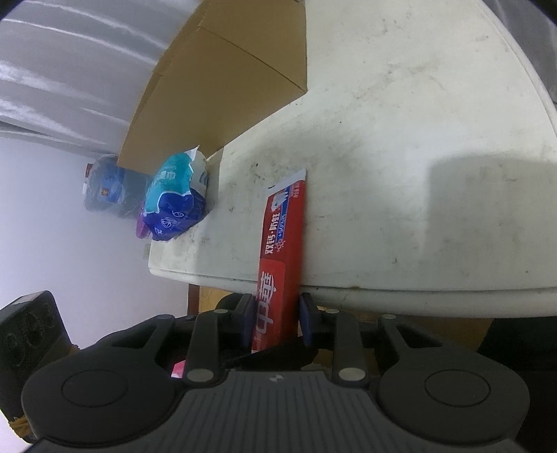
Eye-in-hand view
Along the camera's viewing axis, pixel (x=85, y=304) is 1.001 m out.
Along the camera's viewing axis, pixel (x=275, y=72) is 0.185 m out.
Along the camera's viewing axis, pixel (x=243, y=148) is 0.268 m out.
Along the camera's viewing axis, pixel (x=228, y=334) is 0.090 m out.
